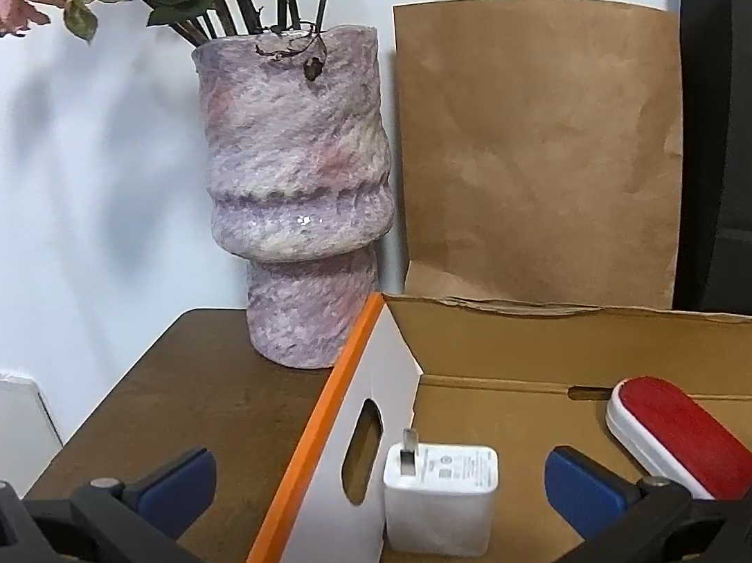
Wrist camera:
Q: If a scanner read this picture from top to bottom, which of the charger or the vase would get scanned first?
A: the vase
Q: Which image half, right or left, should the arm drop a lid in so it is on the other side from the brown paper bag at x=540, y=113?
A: left
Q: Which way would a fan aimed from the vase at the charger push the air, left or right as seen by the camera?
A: right
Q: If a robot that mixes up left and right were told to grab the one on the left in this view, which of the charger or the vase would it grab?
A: the charger
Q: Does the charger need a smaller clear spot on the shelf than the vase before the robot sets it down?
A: yes
